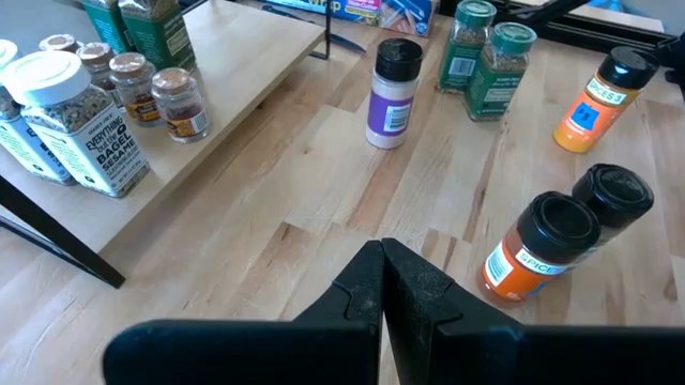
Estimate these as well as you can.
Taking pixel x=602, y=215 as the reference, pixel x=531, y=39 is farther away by 121 mm.
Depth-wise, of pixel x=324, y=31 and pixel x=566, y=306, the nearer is pixel x=566, y=306.
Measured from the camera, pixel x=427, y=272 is 79 mm away.
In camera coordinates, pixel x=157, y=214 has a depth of 336 mm.
